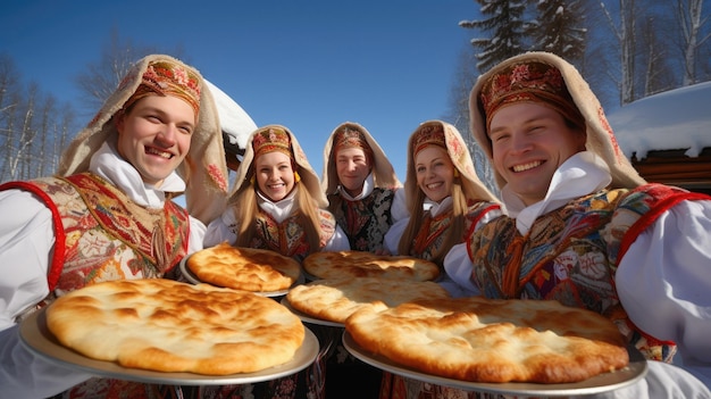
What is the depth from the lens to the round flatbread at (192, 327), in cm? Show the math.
Edges: (46, 309), (302, 343)
True size parallel to the image plane ≈ 30.0 cm
Size in the image = √((302 - 46)² + (343 - 309)²) = 258 px
Focal length ≈ 400 px
Distance from the camera = focal length · true size / size in the image = 400 · 30.0 / 258 = 46.5 cm
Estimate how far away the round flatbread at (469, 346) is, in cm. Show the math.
Edges: (350, 335), (627, 342)
True size parallel to the image plane ≈ 32.1 cm
Size in the image = √((627 - 350)² + (342 - 335)²) = 277 px
Distance from the camera = focal length · true size / size in the image = 400 · 32.1 / 277 = 46.4 cm
